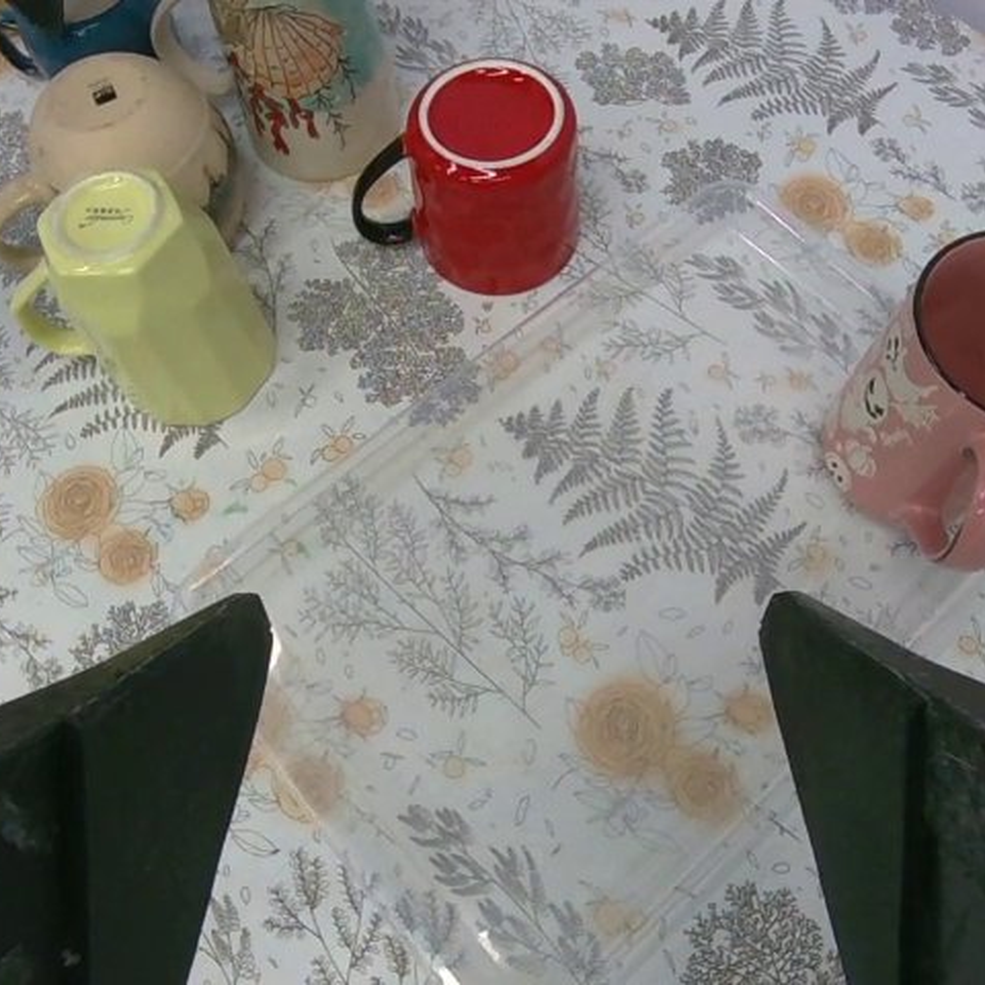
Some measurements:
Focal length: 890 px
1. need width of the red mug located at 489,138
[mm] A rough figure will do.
It's about 99 millimeters across.
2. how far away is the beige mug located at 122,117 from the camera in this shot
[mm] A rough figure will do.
About 421 millimeters from the camera.
